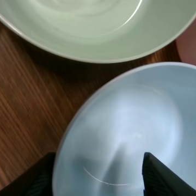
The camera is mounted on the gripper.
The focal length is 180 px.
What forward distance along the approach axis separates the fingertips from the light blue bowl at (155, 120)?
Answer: The fingertips would draw even with the light blue bowl at (155, 120) after a forward move of 4.2cm.
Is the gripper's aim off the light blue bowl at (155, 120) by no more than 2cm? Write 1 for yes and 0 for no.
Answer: 0
